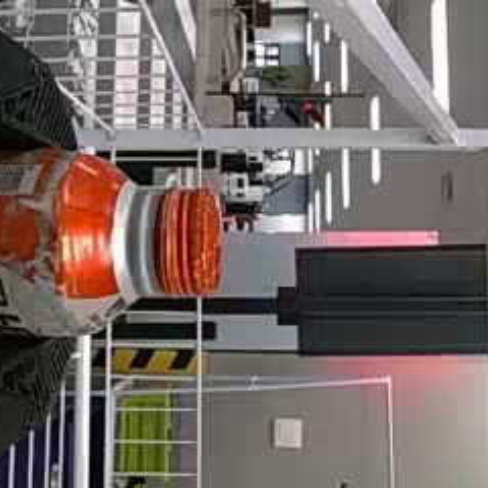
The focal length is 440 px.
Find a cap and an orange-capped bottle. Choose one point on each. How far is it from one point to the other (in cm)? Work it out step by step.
Cap: pixel (188, 257), depth ≈ 13.8 cm
Orange-capped bottle: pixel (23, 242), depth ≈ 12.5 cm
Difference across the image ≈ 4.6 cm
Depth difference = 13.8 − 12.5 = 1.3 cm
Total distance = √(difference across the image² + depth difference²) = √(4.6² + 1.3²) = 4.8 cm
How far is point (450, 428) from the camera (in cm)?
191.4
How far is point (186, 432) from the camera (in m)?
2.010
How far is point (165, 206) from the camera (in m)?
0.140
